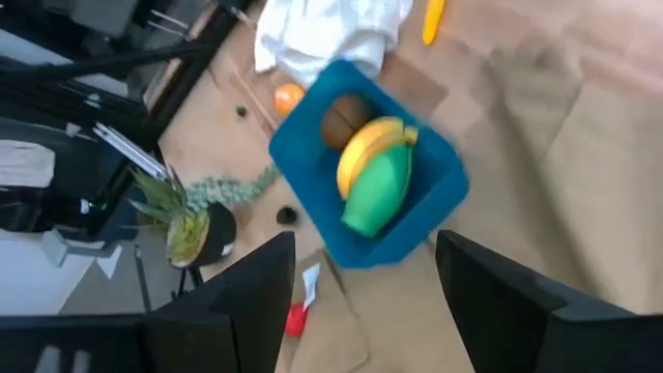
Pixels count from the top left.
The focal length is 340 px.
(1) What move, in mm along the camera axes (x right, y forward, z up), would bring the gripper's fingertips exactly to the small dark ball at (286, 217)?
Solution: (-71, 287, -17)
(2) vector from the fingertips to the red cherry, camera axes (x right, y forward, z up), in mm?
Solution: (-54, 235, -121)
